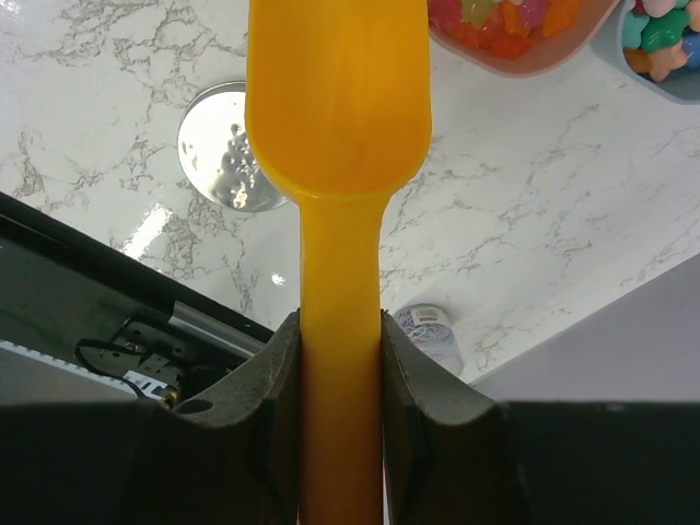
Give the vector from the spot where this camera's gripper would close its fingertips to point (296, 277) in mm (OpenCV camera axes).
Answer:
(-41, -9, 208)

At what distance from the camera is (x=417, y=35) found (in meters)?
0.109

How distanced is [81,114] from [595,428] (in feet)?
1.003

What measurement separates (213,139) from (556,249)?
0.929ft

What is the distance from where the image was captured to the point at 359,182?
0.107m

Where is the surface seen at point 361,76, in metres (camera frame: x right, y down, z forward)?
(0.003, -0.047, 0.106)

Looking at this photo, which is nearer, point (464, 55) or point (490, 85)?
point (464, 55)

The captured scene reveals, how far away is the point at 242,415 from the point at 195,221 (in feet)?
0.895

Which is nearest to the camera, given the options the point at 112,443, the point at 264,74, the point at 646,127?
the point at 112,443

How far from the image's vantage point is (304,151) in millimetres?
106

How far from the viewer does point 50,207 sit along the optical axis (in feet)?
0.973

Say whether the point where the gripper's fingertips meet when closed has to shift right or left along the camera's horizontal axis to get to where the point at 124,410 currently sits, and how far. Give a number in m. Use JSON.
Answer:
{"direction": "left", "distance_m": 0.016}

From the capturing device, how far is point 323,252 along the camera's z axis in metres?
0.109

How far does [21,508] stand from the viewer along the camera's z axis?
29mm

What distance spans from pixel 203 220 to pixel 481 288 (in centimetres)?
24.2

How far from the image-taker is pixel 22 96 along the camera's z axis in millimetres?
247

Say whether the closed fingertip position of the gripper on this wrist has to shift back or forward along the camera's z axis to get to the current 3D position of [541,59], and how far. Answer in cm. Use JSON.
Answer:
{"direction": "forward", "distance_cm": 7.4}

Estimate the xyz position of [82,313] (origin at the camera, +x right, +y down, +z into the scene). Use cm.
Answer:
(-22.7, 4.2, 36.2)

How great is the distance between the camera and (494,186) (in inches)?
12.32

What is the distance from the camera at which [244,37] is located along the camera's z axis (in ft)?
0.773

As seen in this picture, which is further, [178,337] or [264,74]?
[178,337]

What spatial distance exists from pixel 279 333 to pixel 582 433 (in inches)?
3.75

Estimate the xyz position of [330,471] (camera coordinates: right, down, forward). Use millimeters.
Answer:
(-4, 54, 109)

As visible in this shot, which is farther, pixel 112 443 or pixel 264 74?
pixel 264 74

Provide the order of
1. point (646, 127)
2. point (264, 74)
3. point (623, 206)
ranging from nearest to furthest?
point (264, 74), point (646, 127), point (623, 206)

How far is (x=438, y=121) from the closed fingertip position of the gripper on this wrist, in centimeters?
18.1

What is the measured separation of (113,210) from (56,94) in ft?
0.268
